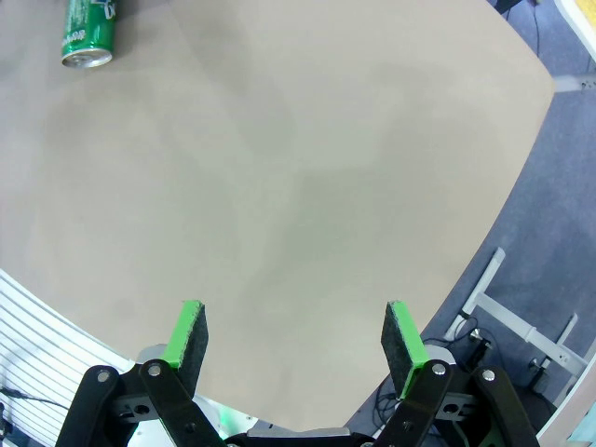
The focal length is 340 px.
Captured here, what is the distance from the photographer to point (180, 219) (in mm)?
308

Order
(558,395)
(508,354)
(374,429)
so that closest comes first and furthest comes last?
(374,429), (508,354), (558,395)

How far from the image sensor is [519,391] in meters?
1.479

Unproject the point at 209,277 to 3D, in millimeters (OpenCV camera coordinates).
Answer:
(-88, 47, 325)

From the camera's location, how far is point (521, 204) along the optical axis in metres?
1.346

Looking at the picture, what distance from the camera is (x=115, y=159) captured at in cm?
28.6

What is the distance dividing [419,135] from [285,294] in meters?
0.216

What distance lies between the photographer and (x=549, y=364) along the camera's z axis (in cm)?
166.2

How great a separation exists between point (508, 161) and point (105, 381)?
0.433 metres

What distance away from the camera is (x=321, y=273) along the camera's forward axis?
1.119ft

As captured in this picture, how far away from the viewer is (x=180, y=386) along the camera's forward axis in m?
0.082

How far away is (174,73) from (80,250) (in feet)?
0.661

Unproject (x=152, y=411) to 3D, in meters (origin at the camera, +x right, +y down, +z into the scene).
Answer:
(-0.045, 0.055, 0.086)

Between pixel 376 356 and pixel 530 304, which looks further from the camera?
pixel 530 304

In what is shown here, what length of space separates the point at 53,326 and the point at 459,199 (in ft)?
2.076

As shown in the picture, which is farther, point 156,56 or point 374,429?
point 374,429

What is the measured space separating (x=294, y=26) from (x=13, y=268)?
1.332 feet

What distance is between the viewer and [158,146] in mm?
291

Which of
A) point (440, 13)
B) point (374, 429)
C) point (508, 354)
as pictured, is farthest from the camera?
point (508, 354)

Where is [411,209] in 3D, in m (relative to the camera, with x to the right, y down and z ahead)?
(0.118, -0.023, 0.341)

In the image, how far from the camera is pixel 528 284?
145.1cm

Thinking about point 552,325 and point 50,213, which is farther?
point 552,325

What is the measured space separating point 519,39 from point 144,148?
0.464 metres
